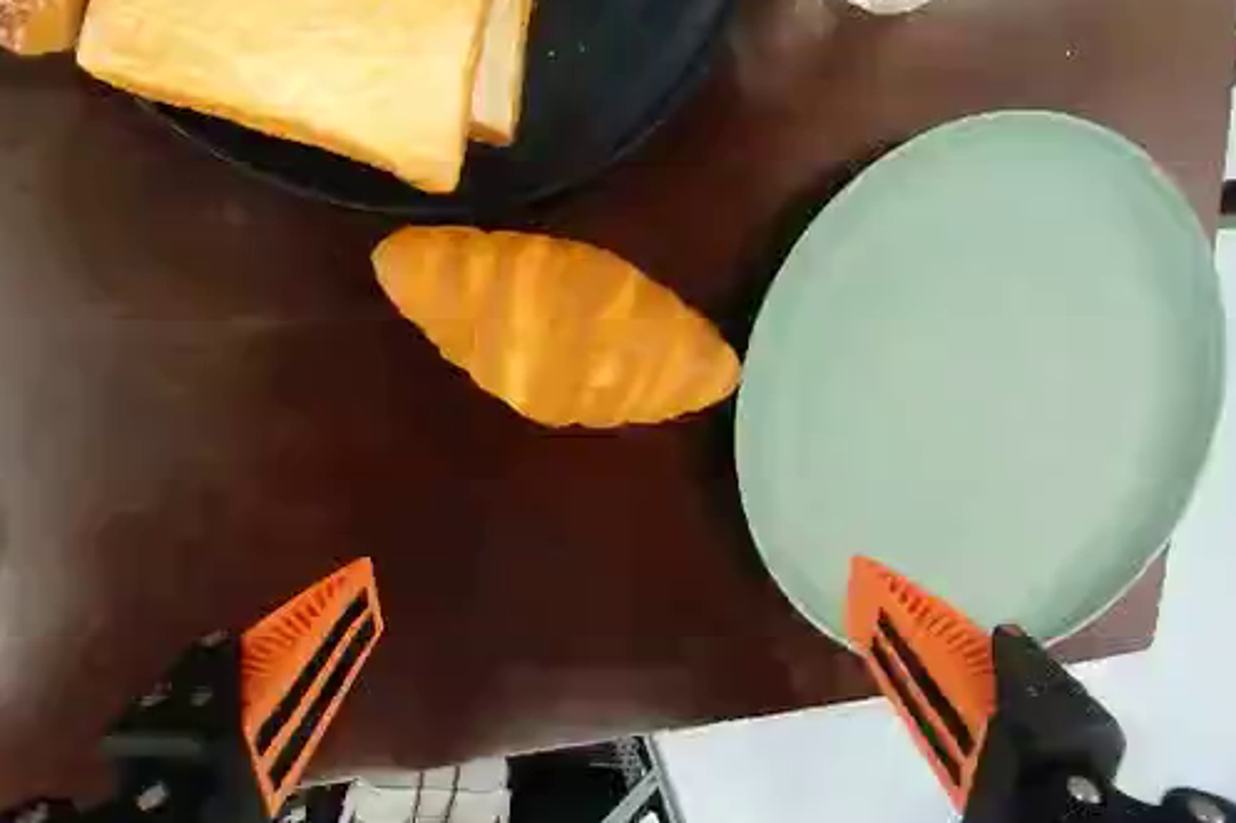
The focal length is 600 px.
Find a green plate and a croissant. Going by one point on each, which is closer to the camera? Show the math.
Green plate: at (983, 386), depth ≈ 27.8 cm
Croissant: at (558, 329), depth ≈ 20.1 cm
Depths: 20.1 < 27.8
Answer: croissant
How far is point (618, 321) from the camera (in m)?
0.204
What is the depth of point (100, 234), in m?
0.207
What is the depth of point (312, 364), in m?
0.230
